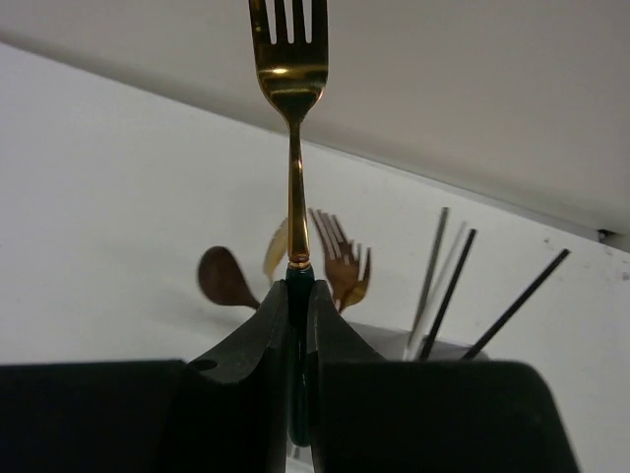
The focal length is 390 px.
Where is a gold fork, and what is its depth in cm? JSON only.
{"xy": [291, 69], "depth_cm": 12.6}
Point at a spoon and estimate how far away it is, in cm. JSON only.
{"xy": [221, 281], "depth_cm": 23.5}
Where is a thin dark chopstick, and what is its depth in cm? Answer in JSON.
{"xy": [504, 319], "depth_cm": 39.7}
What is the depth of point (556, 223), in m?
0.47
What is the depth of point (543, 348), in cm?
39.3
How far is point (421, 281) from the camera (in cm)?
39.5
